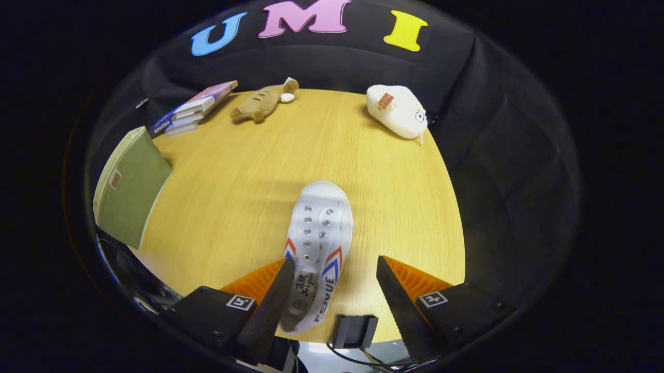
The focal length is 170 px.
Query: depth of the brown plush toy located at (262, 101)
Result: 37.9 centimetres
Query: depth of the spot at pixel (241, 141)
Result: 35.4 centimetres
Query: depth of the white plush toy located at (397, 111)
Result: 32.7 centimetres
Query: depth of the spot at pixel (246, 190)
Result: 27.6 centimetres
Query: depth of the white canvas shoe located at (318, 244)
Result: 18.9 centimetres
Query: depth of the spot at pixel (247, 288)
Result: 8.3 centimetres
